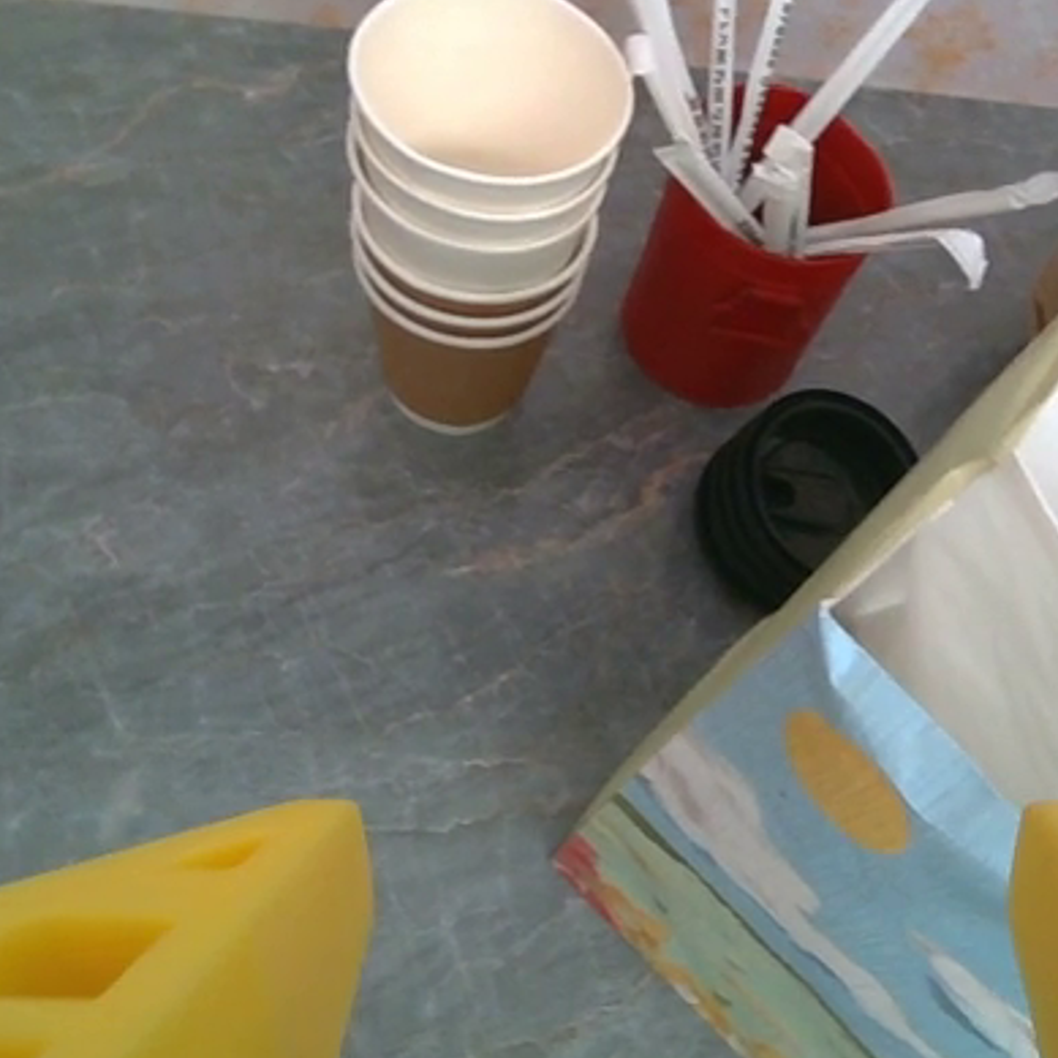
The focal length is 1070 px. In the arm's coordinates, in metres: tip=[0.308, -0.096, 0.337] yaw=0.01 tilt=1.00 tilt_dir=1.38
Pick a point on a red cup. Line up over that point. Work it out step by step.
Red cup: at (722, 316)
Going straight down, the gripper lands at: (429, 1012)
Error right in the picture ≈ 0.088 m
Error up in the picture ≈ 0.257 m
Picture right, in the arm's axes = (cos(yaw), sin(yaw)) = (cos(0.01), sin(0.01)) = (1.000, 0.010)
Picture up, in the arm's axes = (-sin(yaw), cos(yaw)) = (-0.010, 1.000)
Move = error right · picture right + error up · picture up = 0.088 · (1.000, 0.010) + 0.257 · (-0.010, 1.000) = (0.085, 0.258) m
Target = tip + move = (0.308, -0.096) + (0.085, 0.258) = (0.393, 0.162) m
Length of the move = √(0.085² + 0.258²) = 0.272 m
Lined up already (within 0.02 m)? 0.272 ≥ 0.02, so no
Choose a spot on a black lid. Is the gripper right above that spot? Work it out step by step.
Black lid: at (800, 477)
Going straight down, the gripper lands at: (429, 1012)
Error right in the picture ≈ 0.129 m
Error up in the picture ≈ 0.202 m
Picture right, in the arm's axes = (cos(yaw), sin(yaw)) = (cos(0.01), sin(0.01)) = (1.000, 0.010)
Picture up, in the arm's axes = (-sin(yaw), cos(yaw)) = (-0.010, 1.000)
Move = error right · picture right + error up · picture up = 0.129 · (1.000, 0.010) + 0.202 · (-0.010, 1.000) = (0.127, 0.203) m
Target = tip + move = (0.308, -0.096) + (0.127, 0.203) = (0.435, 0.107) m
Length of the move = √(0.127² + 0.203²) = 0.239 m
Lined up (within 0.02 m)? 0.239 ≥ 0.02, so no
